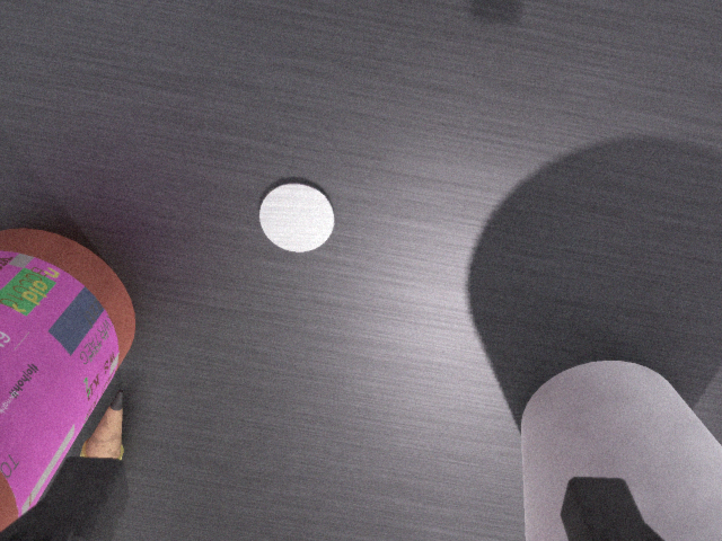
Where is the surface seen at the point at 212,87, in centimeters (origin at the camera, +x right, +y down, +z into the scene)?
(-4.0, -4.9, 17.8)

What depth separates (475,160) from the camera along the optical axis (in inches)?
7.23

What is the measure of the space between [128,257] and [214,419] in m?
0.068

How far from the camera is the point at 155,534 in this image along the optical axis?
267 millimetres

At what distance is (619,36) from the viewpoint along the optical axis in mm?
166

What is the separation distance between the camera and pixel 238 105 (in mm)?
180

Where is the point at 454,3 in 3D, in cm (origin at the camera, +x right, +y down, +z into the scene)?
(2.3, -6.6, 16.4)

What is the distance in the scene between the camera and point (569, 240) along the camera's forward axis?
194 mm

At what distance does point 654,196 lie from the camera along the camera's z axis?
186 mm

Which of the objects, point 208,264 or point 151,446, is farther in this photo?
point 151,446

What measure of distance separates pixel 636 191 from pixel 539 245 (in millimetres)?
30

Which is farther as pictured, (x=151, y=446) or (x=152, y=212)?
(x=151, y=446)

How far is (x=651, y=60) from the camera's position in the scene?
168mm

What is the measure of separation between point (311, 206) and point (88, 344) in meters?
0.073

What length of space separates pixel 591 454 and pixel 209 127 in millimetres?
137

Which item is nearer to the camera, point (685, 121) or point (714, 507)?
point (714, 507)

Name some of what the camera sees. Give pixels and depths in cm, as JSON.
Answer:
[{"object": "cup", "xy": [625, 443], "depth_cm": 17.5}, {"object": "coin", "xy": [297, 216], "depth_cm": 19.3}]

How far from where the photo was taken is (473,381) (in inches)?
8.70
